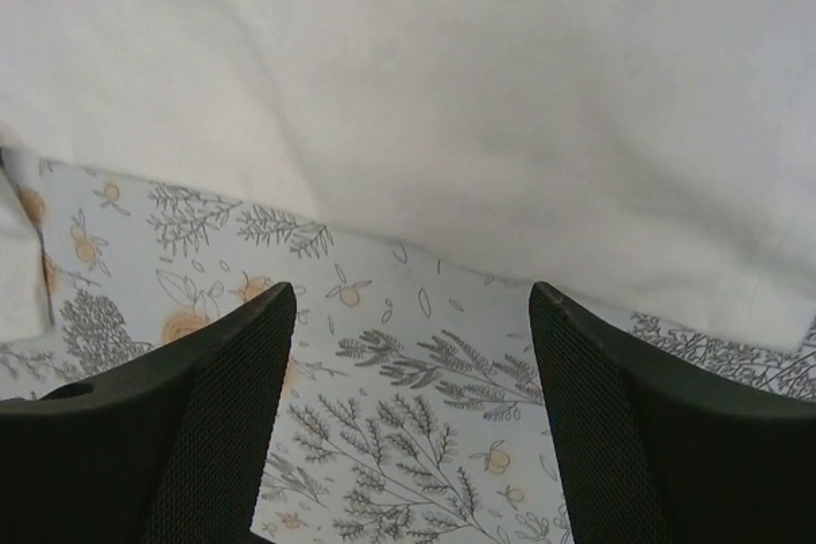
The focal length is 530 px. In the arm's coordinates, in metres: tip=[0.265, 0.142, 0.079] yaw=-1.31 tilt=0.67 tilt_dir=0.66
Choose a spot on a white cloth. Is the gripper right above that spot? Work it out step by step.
White cloth: at (584, 95)
Going straight down, the gripper lands at: (463, 230)
Offset right in the image: about 0.042 m
Offset up in the image: about 0.053 m
Image right, in the arm's axes = (cos(yaw), sin(yaw)) = (cos(-1.31), sin(-1.31)) = (0.258, -0.966)
Image up, in the arm's axes = (-sin(yaw), cos(yaw)) = (0.966, 0.258)
Move = offset right * image right + offset up * image up = 0.042 * (0.258, -0.966) + 0.053 * (0.966, 0.258) = (0.062, -0.027) m
Target = tip + move = (0.265, 0.142) + (0.062, -0.027) = (0.327, 0.115) m
Distance to move = sqrt(0.062^2 + (-0.027)^2) = 0.068 m
Lined up (within 0.02 m)? 0.068 >= 0.02, so no
